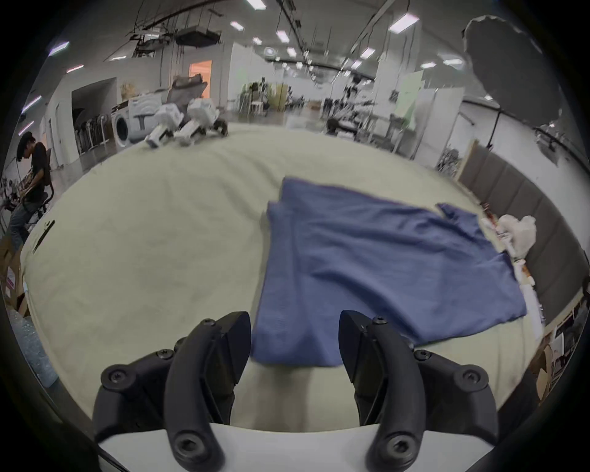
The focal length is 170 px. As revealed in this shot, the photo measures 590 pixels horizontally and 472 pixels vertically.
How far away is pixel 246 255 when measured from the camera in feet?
0.621

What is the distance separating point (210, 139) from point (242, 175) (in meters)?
0.396

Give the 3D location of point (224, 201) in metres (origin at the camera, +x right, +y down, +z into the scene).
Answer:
(-0.111, -0.055, 0.257)

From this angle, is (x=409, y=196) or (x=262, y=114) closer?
(x=409, y=196)

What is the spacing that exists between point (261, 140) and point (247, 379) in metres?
0.659

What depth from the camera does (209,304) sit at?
5.51 inches

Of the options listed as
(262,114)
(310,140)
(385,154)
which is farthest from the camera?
(262,114)

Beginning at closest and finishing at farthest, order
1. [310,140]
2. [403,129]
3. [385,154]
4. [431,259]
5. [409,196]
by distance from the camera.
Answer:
[431,259] → [409,196] → [310,140] → [385,154] → [403,129]

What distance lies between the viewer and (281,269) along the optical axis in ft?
0.588

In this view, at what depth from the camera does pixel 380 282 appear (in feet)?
0.585

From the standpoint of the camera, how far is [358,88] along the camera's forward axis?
269.0cm

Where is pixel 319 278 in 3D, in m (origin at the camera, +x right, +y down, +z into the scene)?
(0.025, 0.044, 0.177)

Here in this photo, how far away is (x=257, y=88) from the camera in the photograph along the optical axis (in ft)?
14.358

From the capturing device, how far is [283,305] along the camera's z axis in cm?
15.1

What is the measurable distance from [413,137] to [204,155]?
404.8 cm

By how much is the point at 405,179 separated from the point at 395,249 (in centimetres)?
43.4

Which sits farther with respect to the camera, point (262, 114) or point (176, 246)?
point (262, 114)

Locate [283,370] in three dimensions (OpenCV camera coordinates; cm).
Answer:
(-1.0, 10.5, 11.0)

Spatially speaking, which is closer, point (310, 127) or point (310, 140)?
point (310, 140)

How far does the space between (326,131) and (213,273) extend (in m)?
4.241

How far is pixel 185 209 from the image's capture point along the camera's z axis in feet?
0.760

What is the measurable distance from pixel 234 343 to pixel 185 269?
0.379ft

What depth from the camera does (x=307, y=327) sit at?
0.137 metres
